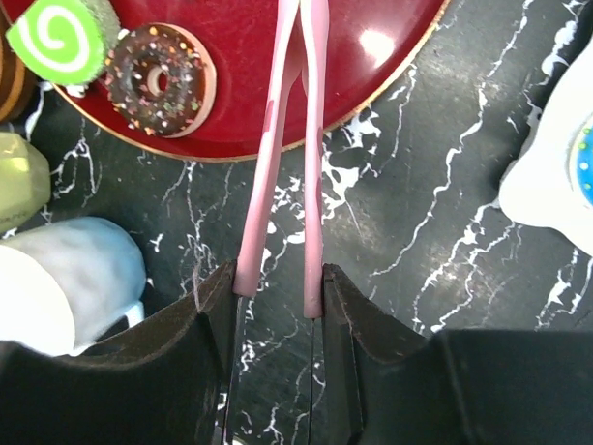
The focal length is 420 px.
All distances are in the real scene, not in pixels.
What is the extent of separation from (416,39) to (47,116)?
10.57 inches

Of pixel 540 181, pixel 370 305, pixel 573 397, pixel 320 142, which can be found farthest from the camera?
pixel 540 181

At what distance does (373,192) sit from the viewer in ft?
0.898

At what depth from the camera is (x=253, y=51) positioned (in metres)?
0.264

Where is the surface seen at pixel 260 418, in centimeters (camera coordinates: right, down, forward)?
(-3.0, 16.2, 34.5)

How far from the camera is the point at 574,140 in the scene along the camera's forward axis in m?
0.229

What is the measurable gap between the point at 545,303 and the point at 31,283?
1.042 ft

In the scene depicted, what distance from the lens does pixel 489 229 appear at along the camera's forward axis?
263mm

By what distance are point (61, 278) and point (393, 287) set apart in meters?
0.210

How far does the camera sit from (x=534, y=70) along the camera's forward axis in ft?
0.768

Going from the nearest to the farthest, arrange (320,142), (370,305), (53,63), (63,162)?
(370,305) → (320,142) → (53,63) → (63,162)

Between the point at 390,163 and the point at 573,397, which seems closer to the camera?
the point at 573,397

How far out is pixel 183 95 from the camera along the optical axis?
25.0 cm

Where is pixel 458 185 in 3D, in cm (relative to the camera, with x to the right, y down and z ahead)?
(10.1, -2.3, 26.0)

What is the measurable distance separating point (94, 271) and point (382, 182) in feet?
0.639

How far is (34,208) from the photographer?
12.16 inches

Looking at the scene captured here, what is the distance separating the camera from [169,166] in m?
0.303

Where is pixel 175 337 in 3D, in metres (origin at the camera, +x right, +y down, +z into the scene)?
(-0.024, 0.022, 0.082)

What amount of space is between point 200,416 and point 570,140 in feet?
0.781

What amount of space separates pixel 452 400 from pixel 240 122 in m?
0.260

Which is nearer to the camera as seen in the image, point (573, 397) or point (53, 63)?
point (573, 397)

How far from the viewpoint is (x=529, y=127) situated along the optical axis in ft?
0.795

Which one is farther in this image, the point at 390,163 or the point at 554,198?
the point at 390,163
